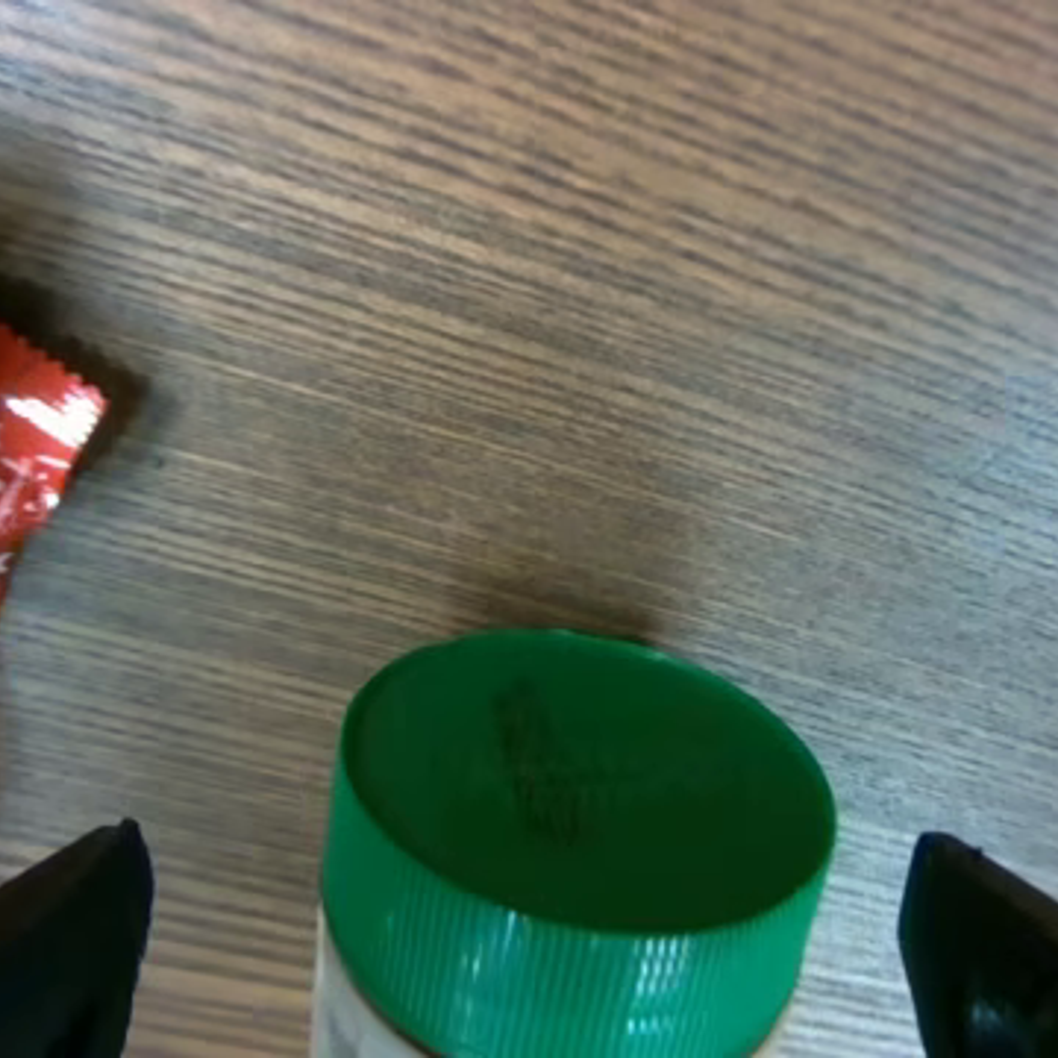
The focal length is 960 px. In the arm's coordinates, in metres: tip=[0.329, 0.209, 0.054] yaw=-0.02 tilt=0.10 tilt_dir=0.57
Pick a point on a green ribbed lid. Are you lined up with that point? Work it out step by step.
Green ribbed lid: at (583, 824)
Going straight down, the gripper lands at: (512, 777)
Offset right in the image: about 0.008 m
Offset up in the image: about -0.006 m
Image right, in the arm's axes = (cos(yaw), sin(yaw)) = (cos(-0.02), sin(-0.02)) = (1.000, -0.020)
Image up, in the arm's axes = (-sin(yaw), cos(yaw)) = (0.020, 1.000)
Move = offset right * image right + offset up * image up = 0.008 * (1.000, -0.020) + (-0.006) * (0.020, 1.000) = (0.008, -0.006) m
Target = tip + move = (0.329, 0.209) + (0.008, -0.006) = (0.337, 0.203) m
Distance to move = sqrt(0.008^2 + (-0.006)^2) = 0.010 m
Lined up (within 0.02 m)? 0.010 < 0.02, so yes
